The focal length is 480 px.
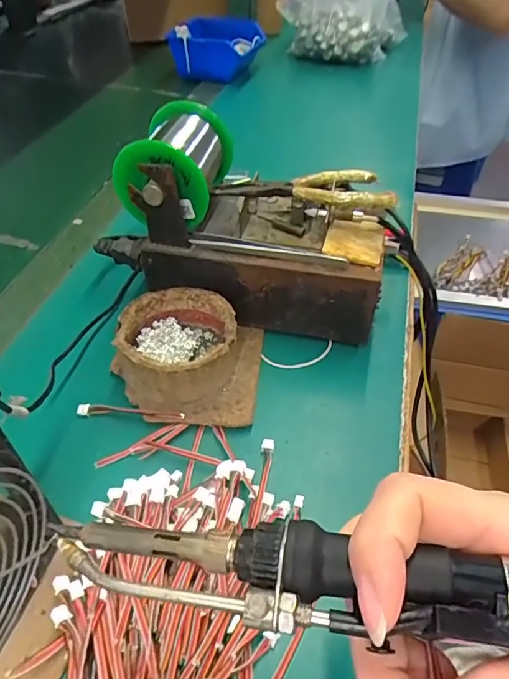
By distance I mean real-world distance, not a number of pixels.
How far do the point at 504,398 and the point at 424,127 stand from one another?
0.73 metres

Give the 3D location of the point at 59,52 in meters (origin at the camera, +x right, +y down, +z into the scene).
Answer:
(-0.432, -0.635, 1.071)

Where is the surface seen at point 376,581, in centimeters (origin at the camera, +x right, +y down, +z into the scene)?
(3.1, 6.2, 12.3)

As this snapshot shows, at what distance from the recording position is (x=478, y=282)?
1012mm

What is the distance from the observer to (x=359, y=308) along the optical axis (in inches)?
13.96

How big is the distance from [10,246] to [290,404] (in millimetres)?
331

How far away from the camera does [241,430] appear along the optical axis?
327 mm

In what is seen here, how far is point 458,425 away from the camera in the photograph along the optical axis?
45.77 inches

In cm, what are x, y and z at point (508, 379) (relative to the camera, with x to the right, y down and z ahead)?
(56.6, 9.0, 108.0)

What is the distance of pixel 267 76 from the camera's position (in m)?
0.82

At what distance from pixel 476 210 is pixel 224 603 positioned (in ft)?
4.34

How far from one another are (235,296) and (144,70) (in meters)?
0.80

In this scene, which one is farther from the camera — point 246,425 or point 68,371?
point 68,371

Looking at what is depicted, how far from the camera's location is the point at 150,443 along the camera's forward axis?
31.6 centimetres

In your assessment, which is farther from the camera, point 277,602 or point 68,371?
point 68,371

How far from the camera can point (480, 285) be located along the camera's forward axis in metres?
1.01

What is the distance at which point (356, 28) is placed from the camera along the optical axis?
88.2 centimetres

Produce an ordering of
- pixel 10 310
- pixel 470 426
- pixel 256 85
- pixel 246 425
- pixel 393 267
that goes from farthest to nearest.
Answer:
1. pixel 470 426
2. pixel 256 85
3. pixel 393 267
4. pixel 10 310
5. pixel 246 425

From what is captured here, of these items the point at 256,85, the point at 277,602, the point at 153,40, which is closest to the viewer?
the point at 277,602

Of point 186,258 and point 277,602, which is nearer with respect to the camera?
point 277,602

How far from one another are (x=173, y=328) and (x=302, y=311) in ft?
0.33

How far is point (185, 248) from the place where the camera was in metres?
0.36

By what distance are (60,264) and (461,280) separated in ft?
2.75
